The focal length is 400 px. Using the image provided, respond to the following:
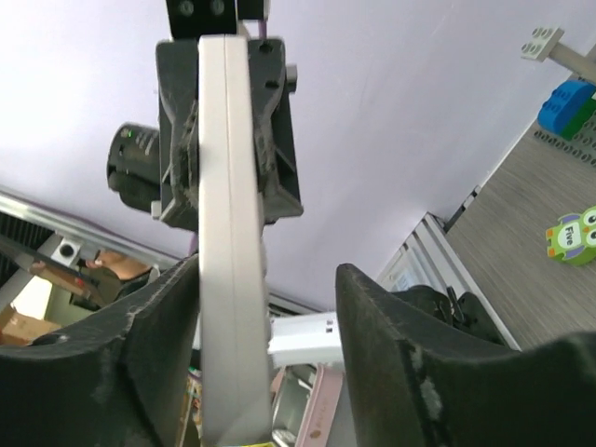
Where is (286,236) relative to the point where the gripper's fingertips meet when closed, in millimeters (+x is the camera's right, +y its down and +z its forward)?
(-12, 6, 612)

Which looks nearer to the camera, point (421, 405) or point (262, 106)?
point (421, 405)

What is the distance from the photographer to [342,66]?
611 millimetres

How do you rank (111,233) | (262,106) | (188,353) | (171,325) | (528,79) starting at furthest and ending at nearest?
(111,233) → (528,79) → (262,106) → (188,353) → (171,325)

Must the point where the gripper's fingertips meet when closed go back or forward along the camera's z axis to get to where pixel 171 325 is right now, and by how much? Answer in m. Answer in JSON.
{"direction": "back", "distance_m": 0.042}

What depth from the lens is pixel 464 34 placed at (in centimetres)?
59.8

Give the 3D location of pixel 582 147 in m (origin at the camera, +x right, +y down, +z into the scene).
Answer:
(0.332, -0.089, 0.488)

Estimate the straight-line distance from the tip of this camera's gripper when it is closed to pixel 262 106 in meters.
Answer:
0.082

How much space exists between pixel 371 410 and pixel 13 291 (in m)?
4.776

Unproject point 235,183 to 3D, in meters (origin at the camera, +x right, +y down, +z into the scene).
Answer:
(-0.021, -0.013, 0.130)

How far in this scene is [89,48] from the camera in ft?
1.898

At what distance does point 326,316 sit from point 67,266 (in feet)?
1.562

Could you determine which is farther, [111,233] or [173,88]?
[111,233]

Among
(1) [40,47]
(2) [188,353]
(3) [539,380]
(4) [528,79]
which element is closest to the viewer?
(3) [539,380]

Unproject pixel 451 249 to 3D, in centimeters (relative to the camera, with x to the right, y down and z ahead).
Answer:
(24.0, 4.0, 64.9)

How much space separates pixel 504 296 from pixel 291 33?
45.9 cm

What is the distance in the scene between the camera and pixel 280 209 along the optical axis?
19.9cm

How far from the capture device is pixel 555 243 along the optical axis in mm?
458

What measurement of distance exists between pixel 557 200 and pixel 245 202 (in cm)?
49.8

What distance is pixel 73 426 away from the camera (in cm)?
5.8

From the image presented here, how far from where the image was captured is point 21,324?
3692mm

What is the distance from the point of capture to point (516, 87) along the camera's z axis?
2.103 ft

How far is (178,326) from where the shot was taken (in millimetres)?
115

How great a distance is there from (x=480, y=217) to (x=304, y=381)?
20.40 inches

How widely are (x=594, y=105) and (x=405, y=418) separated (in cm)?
55.2

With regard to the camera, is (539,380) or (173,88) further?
(173,88)

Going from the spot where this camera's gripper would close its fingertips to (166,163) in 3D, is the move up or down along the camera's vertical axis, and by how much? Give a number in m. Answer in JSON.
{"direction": "up", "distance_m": 0.049}
